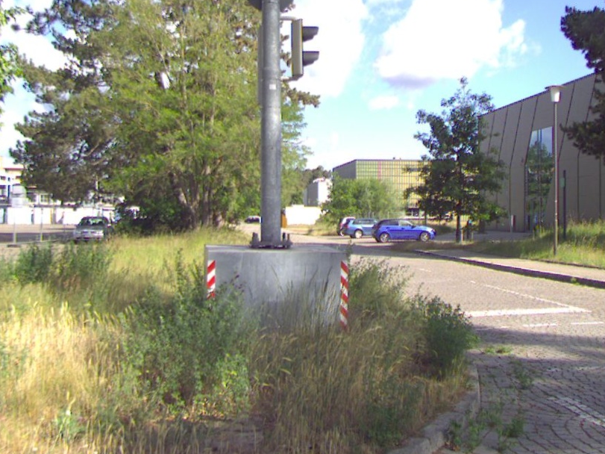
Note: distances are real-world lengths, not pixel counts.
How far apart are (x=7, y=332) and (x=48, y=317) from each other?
486mm

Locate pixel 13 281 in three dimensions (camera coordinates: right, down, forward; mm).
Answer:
(-3818, 679, 9703)

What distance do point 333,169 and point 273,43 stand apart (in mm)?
59877

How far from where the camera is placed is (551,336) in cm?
930

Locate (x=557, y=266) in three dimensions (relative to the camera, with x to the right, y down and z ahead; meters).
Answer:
(6.94, 1.04, 20.35)

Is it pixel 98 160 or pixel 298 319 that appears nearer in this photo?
pixel 298 319

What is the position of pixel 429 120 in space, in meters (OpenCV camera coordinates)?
(6.02, -4.87, 35.23)

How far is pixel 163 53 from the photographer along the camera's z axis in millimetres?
37541

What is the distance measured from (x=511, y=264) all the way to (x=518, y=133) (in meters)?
37.9

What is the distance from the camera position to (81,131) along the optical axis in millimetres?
38102

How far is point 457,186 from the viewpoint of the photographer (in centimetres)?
3343

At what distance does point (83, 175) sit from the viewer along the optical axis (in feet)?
145

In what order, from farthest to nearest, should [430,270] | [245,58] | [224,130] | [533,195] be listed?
[533,195] > [245,58] > [224,130] > [430,270]

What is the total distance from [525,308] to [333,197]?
54434 millimetres

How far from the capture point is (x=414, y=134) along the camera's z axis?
36441 mm

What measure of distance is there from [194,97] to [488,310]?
32519 mm

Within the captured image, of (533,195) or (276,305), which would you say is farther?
(533,195)

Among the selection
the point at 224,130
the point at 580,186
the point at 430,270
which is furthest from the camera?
the point at 580,186

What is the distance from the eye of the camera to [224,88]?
37.4 m

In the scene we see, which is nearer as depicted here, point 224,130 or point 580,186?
point 224,130

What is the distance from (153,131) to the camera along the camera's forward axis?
37831 millimetres

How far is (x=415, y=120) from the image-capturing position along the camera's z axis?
3604 cm

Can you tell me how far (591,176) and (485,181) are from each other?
16.7 meters
